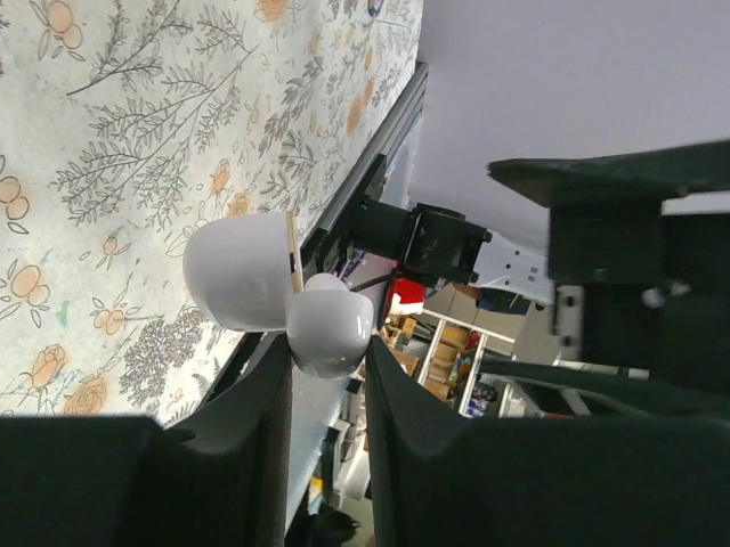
- Distance to the spot at column 462, row 91 exceeds distance to the spot at column 82, row 114 by how much? No need to be exact. Write numbers in words.
- Twenty-three inches
- Distance to the spot at column 337, row 185 exceeds distance to the spot at column 334, row 86 by how much? No need to be exact. Write numbers in words.
- Four inches
- Distance to the spot at column 343, row 24 exceeds distance to the spot at column 273, row 311 by how much? No need to be exact. Write numbers in words.
- Eleven inches
- Let me know the depth of the spot at column 689, row 25. No need to be exact. Write numbers in words.
- Twenty-four inches
- The spot at column 689, row 25 is how far from the spot at column 337, row 185? No need to be exact. Write numbers in words.
- Nineteen inches
- So how far is the spot at column 82, row 114 from the spot at column 273, row 311? No need to be exact. Write numbers in words.
- Five inches
